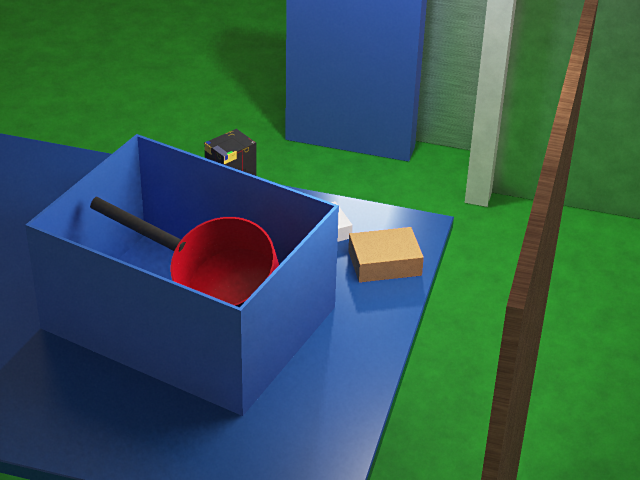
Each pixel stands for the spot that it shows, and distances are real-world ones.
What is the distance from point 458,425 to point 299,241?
1059mm

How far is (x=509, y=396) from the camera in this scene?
1.60m

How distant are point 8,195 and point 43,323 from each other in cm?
39.8

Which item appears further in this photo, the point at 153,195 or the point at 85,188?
the point at 153,195

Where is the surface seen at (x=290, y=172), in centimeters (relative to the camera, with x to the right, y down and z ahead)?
(-8.8, -20.0, 390.0)

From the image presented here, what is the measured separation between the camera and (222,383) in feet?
6.69

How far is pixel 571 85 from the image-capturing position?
1.90 meters

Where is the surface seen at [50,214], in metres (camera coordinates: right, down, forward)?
(-0.434, -0.041, 2.115)

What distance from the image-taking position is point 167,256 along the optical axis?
7.744 ft

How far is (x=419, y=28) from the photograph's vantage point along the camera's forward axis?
367.1cm

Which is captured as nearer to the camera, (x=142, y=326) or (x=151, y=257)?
(x=142, y=326)

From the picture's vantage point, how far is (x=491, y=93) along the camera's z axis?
3553mm

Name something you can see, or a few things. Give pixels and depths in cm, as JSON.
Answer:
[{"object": "box", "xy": [385, 254], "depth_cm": 231.5}]

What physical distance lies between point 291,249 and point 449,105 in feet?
5.91

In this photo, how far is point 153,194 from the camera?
2335mm

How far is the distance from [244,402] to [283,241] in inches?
12.49

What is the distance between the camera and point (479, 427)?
10.185ft
